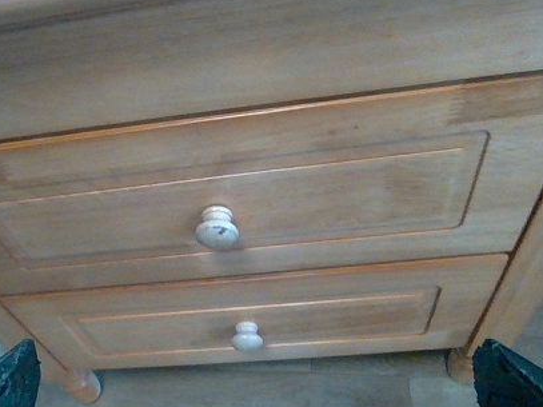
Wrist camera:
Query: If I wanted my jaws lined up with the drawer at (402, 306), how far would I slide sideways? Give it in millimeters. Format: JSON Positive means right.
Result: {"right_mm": 143}
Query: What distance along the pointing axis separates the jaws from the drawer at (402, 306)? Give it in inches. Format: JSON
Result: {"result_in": 9.6}
